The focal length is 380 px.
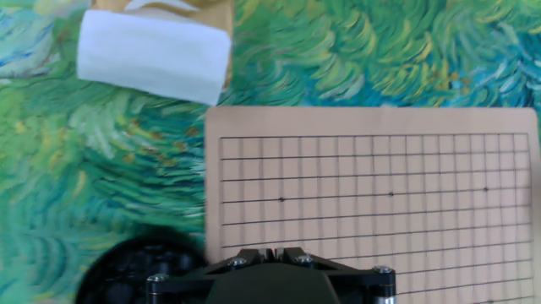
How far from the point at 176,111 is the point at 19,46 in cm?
16.4

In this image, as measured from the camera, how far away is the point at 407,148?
474 mm

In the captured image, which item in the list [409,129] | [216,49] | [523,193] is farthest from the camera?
[523,193]

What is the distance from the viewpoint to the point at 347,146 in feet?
1.495

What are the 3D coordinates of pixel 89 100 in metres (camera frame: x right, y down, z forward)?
(-0.189, -0.058, 0.392)

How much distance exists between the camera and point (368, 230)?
45.6 centimetres

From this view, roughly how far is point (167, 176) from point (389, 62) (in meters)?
0.299

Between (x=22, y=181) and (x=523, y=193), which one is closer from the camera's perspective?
(x=22, y=181)

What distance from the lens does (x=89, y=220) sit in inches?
15.17

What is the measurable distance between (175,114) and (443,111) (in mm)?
331

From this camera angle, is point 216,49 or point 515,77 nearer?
point 216,49

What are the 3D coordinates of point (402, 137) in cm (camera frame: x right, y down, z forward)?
(15.9, -2.5, 47.3)

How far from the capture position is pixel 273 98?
1.435 feet

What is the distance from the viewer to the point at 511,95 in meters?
0.514

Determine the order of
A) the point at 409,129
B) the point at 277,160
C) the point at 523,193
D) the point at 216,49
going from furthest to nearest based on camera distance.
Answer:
the point at 523,193, the point at 409,129, the point at 277,160, the point at 216,49

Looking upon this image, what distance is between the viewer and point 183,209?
40.8cm

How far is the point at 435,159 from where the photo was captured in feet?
1.583

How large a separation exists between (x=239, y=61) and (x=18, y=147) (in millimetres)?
240

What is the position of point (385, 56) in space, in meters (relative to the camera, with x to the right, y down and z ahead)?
(0.138, -0.125, 0.473)

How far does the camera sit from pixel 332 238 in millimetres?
446

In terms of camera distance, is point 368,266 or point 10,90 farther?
point 368,266

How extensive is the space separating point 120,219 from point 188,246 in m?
0.083

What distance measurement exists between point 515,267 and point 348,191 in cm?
25.6
